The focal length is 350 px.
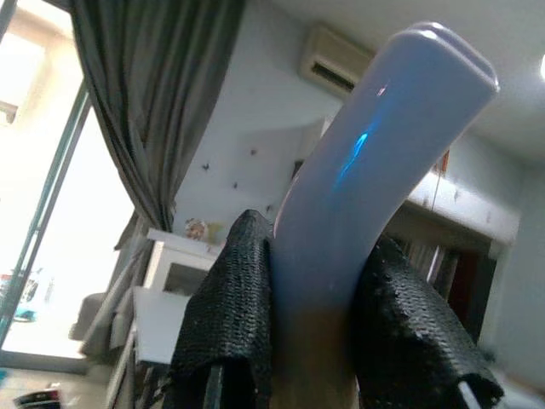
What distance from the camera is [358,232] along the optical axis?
0.068 m

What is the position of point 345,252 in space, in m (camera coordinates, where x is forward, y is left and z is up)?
(0.068, -0.015, -0.010)

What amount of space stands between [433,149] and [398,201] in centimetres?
1.3

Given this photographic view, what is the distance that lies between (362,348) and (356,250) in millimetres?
20

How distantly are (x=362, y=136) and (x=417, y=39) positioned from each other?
0.021m

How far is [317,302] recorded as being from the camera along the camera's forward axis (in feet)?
0.229

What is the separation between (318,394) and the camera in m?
0.073

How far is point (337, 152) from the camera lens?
6.9 cm

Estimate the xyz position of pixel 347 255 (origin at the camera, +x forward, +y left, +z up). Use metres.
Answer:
(0.068, -0.015, -0.011)

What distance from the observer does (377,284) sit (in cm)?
6.6

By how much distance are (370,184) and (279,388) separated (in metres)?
0.046

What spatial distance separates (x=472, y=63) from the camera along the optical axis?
0.215 feet

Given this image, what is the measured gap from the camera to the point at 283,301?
0.070 meters

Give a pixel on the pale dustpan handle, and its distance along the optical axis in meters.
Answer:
(374, 144), 0.067 meters

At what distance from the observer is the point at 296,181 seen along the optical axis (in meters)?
0.073
